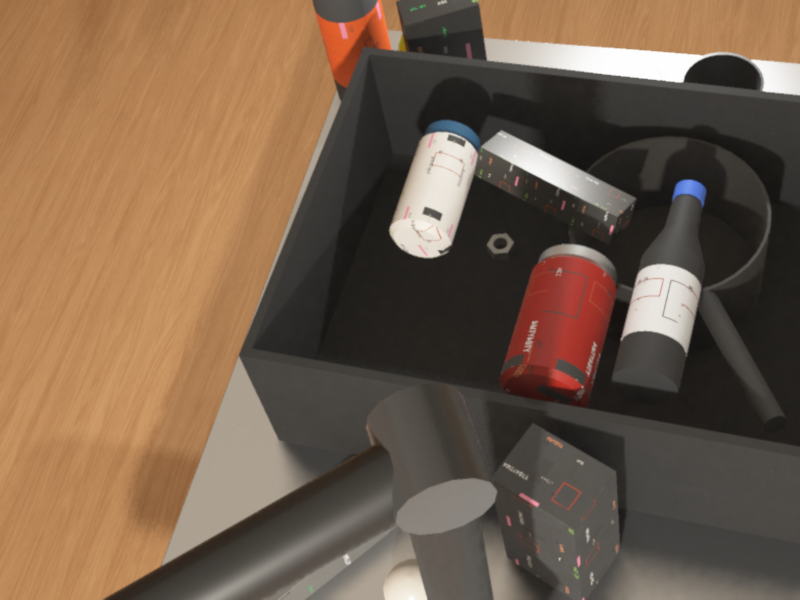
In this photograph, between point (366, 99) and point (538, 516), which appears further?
point (366, 99)

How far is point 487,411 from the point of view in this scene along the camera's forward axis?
125.9 centimetres

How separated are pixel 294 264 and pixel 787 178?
0.533 m

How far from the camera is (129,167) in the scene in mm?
2633

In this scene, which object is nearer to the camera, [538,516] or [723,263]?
[538,516]

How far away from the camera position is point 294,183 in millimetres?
2549

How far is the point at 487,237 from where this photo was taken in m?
1.549

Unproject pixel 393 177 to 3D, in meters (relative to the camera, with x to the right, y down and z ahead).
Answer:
(-0.008, -0.143, 1.618)

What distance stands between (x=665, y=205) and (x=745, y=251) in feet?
0.342

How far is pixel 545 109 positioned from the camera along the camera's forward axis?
1.494m

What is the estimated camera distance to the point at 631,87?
1427 mm

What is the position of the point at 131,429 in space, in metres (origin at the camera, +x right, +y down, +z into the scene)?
(-0.446, 0.215, 2.305)

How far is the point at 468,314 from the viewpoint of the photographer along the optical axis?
1.496 m

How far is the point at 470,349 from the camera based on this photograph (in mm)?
1471

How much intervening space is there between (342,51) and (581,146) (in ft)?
0.985

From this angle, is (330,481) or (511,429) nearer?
(330,481)

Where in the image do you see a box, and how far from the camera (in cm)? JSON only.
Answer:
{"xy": [558, 512], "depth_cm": 117.1}

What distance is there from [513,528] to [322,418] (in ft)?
0.758
